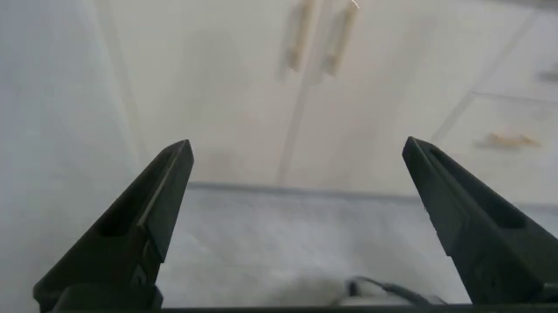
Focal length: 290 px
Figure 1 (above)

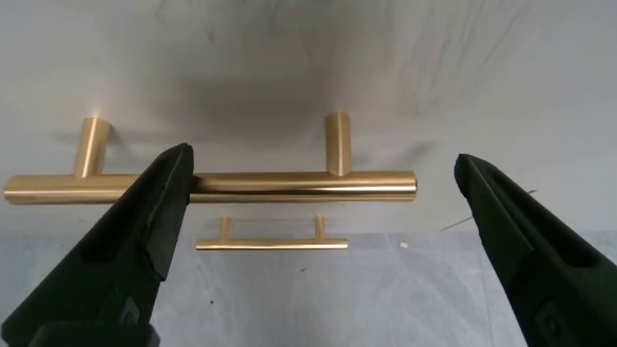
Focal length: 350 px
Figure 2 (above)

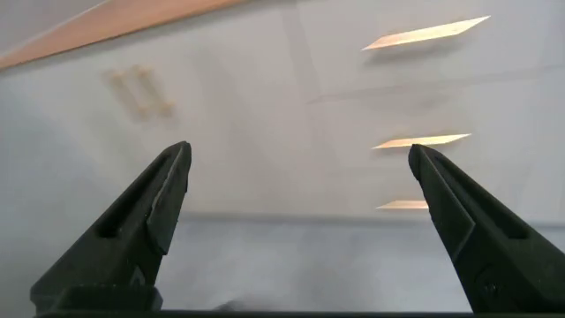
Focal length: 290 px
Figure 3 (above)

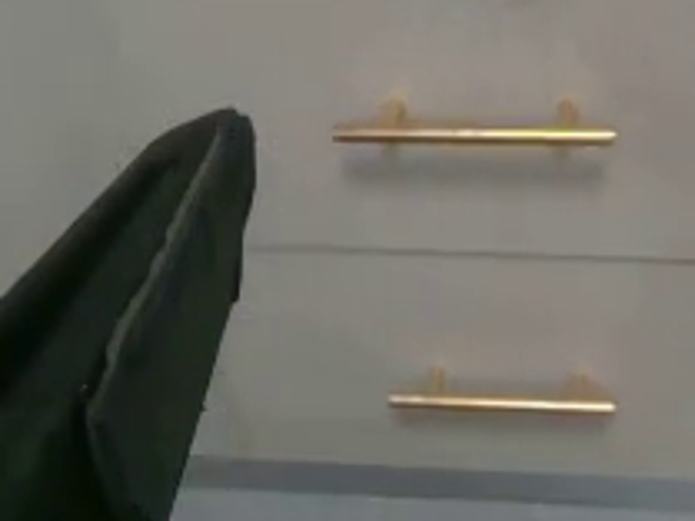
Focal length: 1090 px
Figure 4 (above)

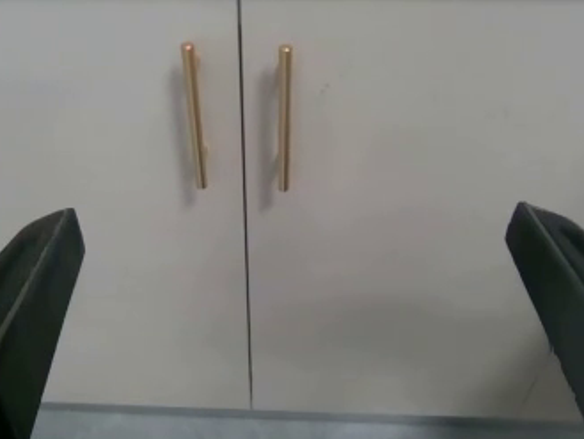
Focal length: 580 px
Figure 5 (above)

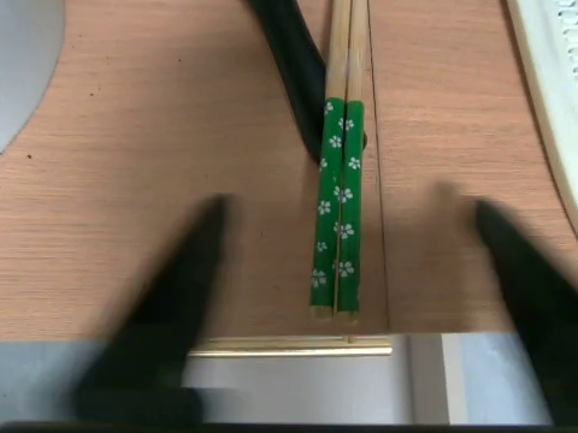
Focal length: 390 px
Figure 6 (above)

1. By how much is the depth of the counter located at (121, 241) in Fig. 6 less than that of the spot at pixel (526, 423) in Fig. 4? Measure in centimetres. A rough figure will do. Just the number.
52
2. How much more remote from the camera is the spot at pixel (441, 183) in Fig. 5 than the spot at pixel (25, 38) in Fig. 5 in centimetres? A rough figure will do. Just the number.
9
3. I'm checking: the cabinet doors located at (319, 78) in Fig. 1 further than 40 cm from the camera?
yes
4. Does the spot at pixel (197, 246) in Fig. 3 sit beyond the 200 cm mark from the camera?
no
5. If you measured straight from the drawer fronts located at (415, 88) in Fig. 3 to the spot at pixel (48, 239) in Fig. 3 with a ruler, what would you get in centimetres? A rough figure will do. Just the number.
106
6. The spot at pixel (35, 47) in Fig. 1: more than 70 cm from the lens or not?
no
